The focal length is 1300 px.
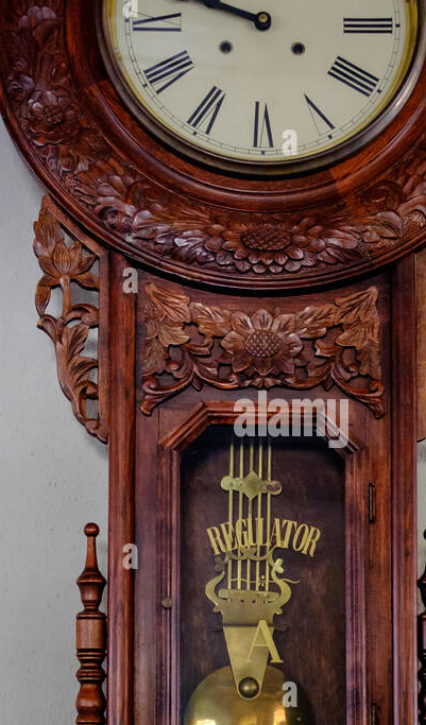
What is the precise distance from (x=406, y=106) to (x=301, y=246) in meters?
0.22

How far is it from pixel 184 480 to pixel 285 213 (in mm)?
338

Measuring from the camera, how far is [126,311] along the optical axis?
1.55m

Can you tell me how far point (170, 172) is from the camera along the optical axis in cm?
157

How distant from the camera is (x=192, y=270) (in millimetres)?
1541

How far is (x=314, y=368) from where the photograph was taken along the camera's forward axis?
59.8 inches

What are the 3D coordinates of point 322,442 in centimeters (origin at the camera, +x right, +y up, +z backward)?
(13, -9, -151)

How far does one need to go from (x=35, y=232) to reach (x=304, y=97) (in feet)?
1.19

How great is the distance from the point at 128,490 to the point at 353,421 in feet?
0.89

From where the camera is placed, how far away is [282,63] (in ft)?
5.23

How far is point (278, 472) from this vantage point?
4.92 ft

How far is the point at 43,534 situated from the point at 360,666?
426 mm

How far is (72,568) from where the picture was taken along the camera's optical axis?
5.20ft

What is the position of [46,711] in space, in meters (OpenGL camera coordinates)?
(-0.20, -0.42, -1.56)

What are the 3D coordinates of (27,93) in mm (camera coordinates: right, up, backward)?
(-218, 315, -1584)

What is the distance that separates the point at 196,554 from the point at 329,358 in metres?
0.28

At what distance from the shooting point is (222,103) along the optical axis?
5.20 feet

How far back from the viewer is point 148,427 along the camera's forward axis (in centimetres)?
152
